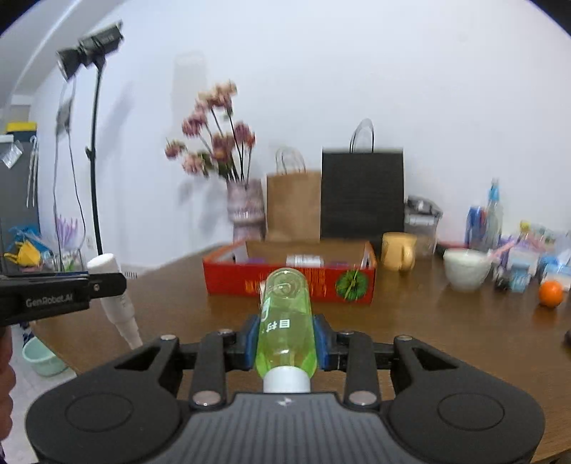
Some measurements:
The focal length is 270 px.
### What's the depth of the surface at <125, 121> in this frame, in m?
1.103 m.

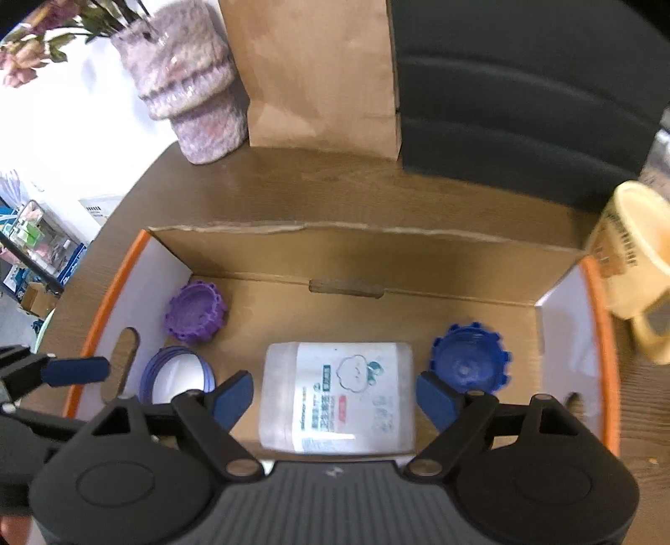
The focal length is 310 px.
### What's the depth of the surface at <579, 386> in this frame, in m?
0.136 m.

